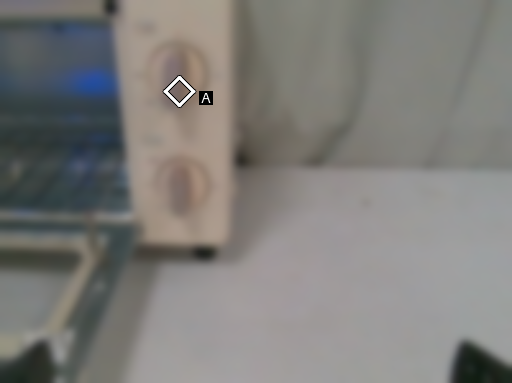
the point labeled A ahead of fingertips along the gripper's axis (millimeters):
228
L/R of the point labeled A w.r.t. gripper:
left
